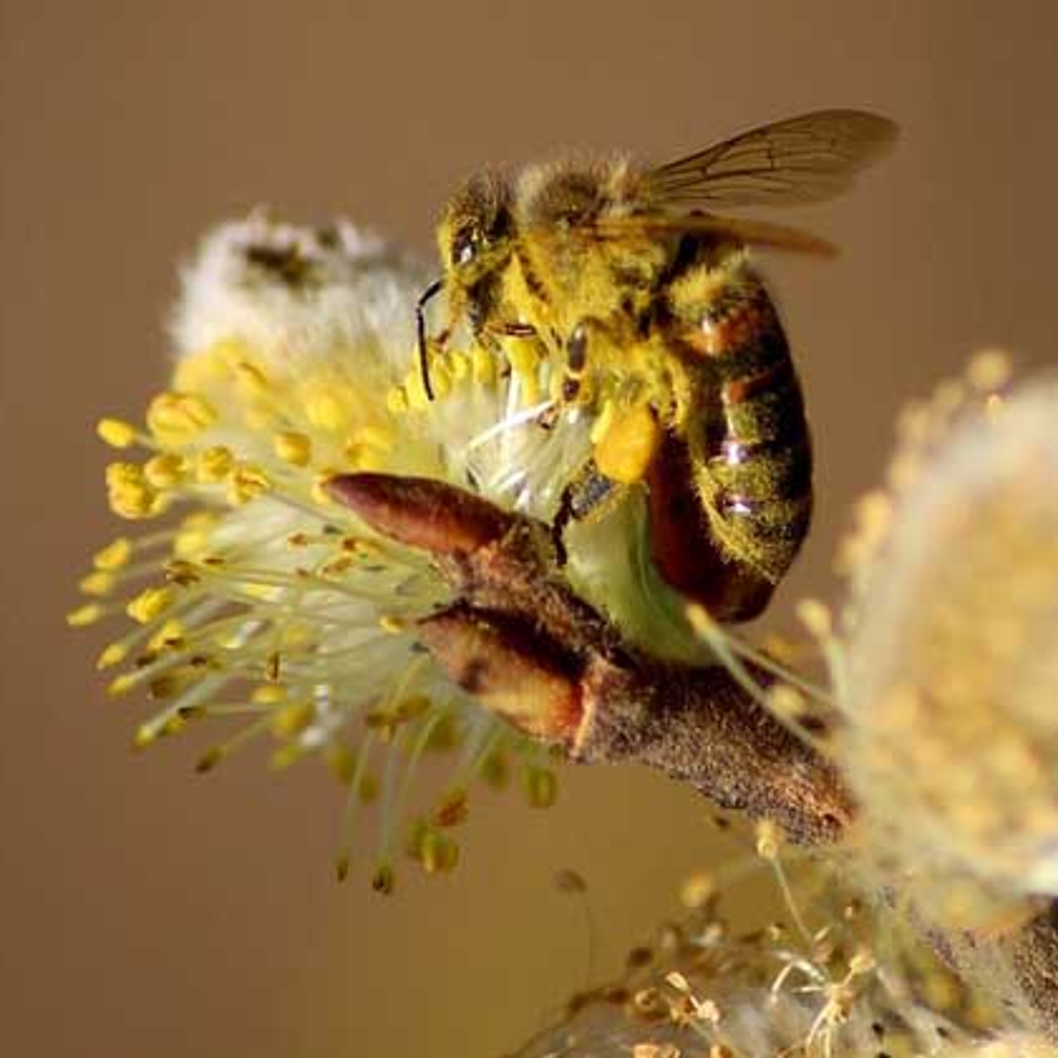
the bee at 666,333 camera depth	0.082 m.
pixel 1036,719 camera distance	0.068 m.
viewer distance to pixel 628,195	0.084 m.
